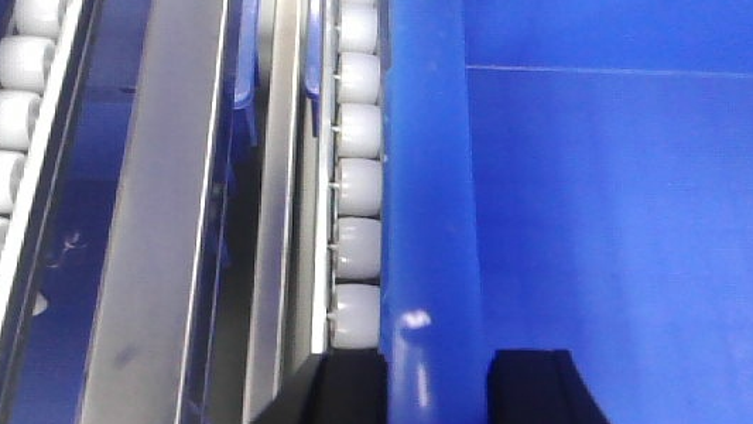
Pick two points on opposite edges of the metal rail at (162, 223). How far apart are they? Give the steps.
Real size ≈ 3.8 cm
Edge pixels: (114, 215), (201, 231)
Size in pixels = √((201 - 114)² + (231 - 215)²) = 88 px
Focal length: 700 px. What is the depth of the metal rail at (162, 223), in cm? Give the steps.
Depth = focal length · real size / size in pixels = 700 · 3.8 / 88 = 30.2 cm
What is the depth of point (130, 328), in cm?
27.9
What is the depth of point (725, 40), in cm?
33.1
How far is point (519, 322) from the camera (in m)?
0.294
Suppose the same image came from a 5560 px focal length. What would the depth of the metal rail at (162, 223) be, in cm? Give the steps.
Depth = focal length · real size / size in pixels = 5560 · 3.8 / 88 = 240.1 cm
